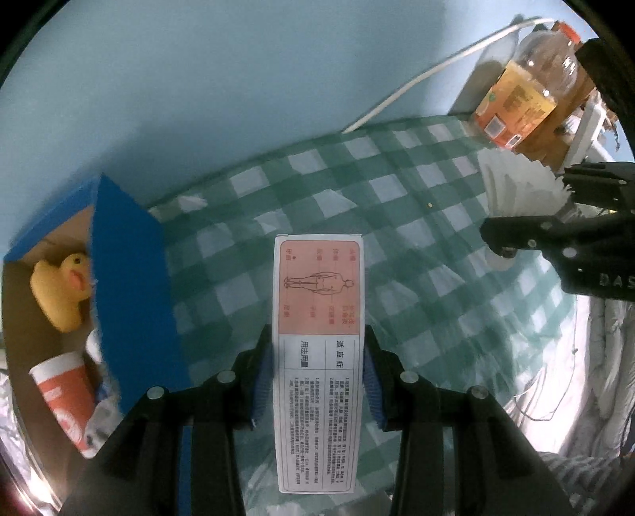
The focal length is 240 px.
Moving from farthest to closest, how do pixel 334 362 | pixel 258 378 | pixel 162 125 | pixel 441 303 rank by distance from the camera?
pixel 441 303, pixel 162 125, pixel 334 362, pixel 258 378

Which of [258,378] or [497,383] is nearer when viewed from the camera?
[258,378]

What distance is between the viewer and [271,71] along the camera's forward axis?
0.586 ft

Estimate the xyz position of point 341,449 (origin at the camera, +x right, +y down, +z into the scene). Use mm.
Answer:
(11, 86, 89)

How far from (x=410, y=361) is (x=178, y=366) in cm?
23.3

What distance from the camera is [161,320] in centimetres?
20.0

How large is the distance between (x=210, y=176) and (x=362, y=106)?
0.215 meters

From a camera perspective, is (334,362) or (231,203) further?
(231,203)

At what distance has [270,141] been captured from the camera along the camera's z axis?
267mm

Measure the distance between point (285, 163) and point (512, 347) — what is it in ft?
1.174

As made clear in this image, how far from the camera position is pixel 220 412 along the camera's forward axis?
0.182 ft

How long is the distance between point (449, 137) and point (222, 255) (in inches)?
13.78

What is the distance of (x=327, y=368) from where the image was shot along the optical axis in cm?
9.8

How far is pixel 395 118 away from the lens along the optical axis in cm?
29.3

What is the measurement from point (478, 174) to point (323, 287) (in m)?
0.314

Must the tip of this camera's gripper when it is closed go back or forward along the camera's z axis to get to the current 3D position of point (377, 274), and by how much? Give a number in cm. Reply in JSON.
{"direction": "forward", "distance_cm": 10.7}

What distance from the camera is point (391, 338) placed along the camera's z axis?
0.223m

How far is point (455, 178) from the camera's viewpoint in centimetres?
26.9

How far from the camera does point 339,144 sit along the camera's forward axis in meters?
0.273

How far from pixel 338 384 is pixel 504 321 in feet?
0.837

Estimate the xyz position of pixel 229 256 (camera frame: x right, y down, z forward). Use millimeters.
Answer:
(-89, -8, 238)

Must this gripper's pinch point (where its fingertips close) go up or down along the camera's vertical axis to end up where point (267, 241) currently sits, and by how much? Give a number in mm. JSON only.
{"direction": "up", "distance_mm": 57}

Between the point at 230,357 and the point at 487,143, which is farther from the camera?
the point at 487,143

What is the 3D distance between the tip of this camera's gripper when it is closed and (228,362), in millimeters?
136

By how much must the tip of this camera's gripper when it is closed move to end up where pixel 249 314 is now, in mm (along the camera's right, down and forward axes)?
(-64, 14, 95)

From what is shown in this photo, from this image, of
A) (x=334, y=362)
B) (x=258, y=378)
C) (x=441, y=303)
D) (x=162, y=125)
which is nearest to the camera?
(x=258, y=378)

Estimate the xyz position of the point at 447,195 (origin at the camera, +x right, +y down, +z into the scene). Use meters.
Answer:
(0.162, -0.085, 0.263)
